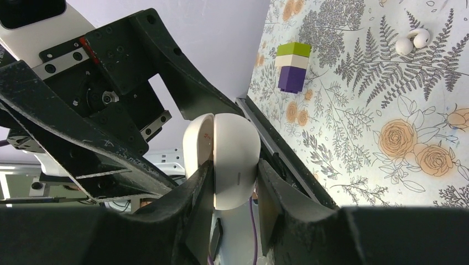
If a person carried the green-white-purple block located at <292, 74> to the earbud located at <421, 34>, would they be moving it farther from the camera or closer to the camera?
a) closer b) farther
a
Does a leftward translation of the gripper move it away from the green-white-purple block located at <292, 74>?
a) Yes b) No
a
State whether the fingertips appear to the right or left of the earbud in the image.
a) left b) right
a
